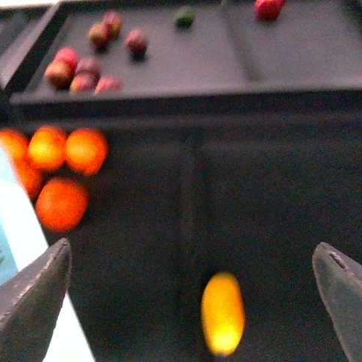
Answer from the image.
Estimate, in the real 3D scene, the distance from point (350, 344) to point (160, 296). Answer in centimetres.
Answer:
46.3 cm.
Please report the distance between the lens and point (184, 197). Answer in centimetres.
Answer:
65.2 cm.
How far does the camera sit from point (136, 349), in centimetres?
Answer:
46.0 cm.
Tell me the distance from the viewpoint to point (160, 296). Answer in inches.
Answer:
20.3 in.
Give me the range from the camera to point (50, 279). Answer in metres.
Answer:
0.081 m.
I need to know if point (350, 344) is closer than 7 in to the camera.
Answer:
Yes.
